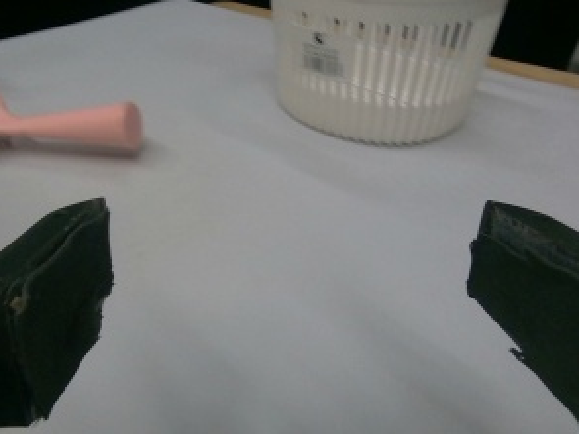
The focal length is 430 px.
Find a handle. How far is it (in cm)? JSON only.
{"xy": [106, 124], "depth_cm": 27.1}
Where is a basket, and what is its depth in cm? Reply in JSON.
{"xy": [387, 26], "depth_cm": 24.3}
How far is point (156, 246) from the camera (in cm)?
22.4
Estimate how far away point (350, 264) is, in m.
0.21
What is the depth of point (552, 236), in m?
0.07
